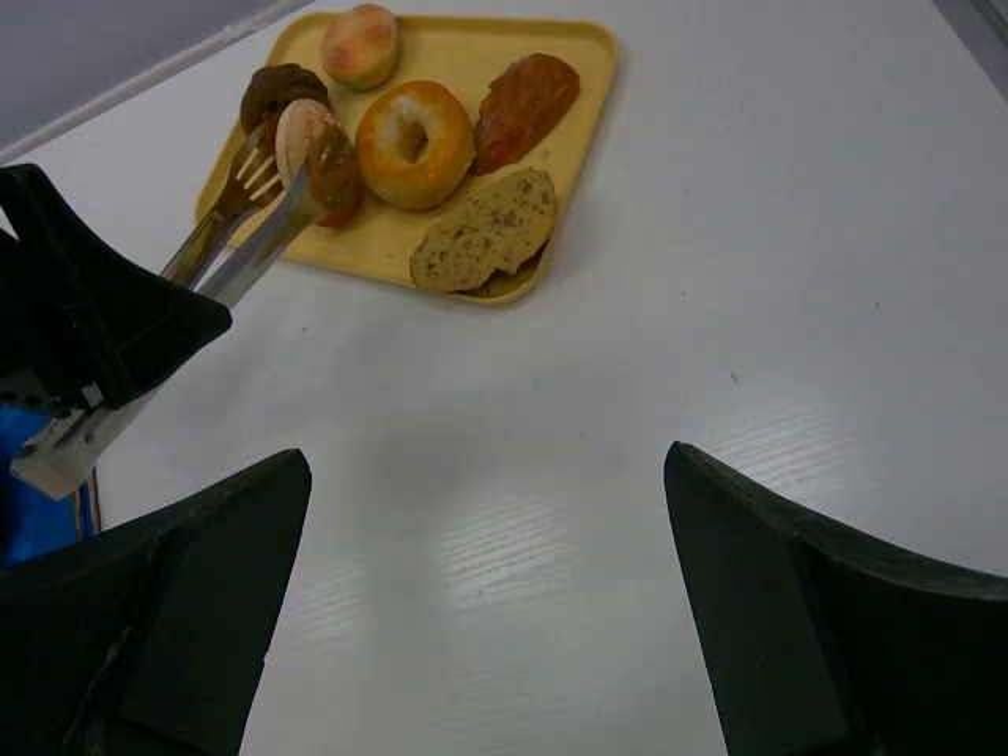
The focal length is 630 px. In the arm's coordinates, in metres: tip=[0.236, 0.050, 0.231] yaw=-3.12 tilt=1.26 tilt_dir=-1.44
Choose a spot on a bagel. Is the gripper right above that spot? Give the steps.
Bagel: pixel (415, 133)
Spot straight below the gripper: (623, 548)
Gap right in the image ≈ -0.114 m
Gap up in the image ≈ 0.276 m
Image right, in the arm's axes = (cos(yaw), sin(yaw)) = (cos(-3.12), sin(-3.12)) = (-1.000, -0.022)
Image up, in the arm's axes = (-sin(yaw), cos(yaw)) = (0.022, -1.000)
Move = gap right × image right + gap up × image up = -0.114 × (-1.000, -0.022) + 0.276 × (0.022, -1.000) = (0.120, -0.273) m
Goal = tip + move = (0.236, 0.050) + (0.120, -0.273) = (0.356, -0.223) m
Distance to move = √(0.120² + (-0.273)²) = 0.298 m
Lined up (within 0.02 m)? 0.298 ≥ 0.02, so no
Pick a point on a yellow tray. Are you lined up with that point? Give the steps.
Yellow tray: pixel (460, 54)
Spot straight below the gripper: (623, 548)
Gap right in the image ≈ -0.093 m
Gap up in the image ≈ 0.367 m
Image right, in the arm's axes = (cos(yaw), sin(yaw)) = (cos(-3.12), sin(-3.12)) = (-1.000, -0.022)
Image up, in the arm's axes = (-sin(yaw), cos(yaw)) = (0.022, -1.000)
Move = gap right × image right + gap up × image up = -0.093 × (-1.000, -0.022) + 0.367 × (0.022, -1.000) = (0.101, -0.365) m
Goal = tip + move = (0.236, 0.050) + (0.101, -0.365) = (0.337, -0.315) m
Distance to move = √(0.101² + (-0.365)²) = 0.379 m
Lined up (within 0.02 m)? 0.379 ≥ 0.02, so no
